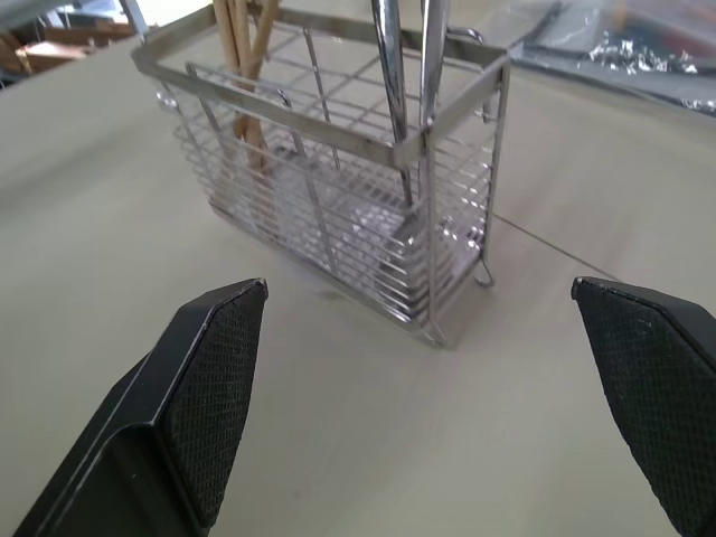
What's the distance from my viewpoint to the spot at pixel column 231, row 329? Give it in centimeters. 8 cm
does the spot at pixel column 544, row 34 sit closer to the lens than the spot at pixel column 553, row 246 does no
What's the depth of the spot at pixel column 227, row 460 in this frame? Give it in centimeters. 7 cm
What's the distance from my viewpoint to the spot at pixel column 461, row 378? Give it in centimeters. 25 cm
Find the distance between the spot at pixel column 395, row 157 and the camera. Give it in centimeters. 16 cm
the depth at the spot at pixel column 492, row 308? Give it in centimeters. 27 cm
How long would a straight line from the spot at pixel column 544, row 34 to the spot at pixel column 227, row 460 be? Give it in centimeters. 59 cm
